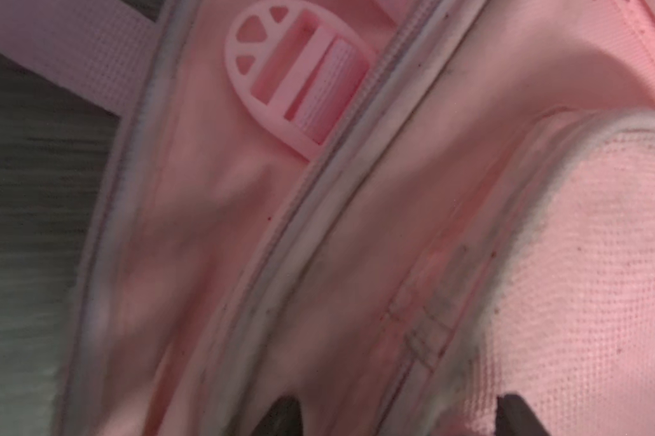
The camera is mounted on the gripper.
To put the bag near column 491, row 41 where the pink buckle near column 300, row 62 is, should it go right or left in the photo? left
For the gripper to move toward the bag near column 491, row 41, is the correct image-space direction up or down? up
